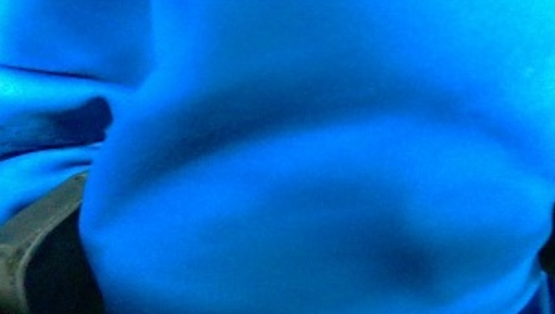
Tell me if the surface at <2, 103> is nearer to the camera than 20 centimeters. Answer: Yes.
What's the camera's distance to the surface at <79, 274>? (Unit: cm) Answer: 6.8 centimeters.
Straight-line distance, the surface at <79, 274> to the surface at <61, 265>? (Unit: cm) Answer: 0.5 centimeters.
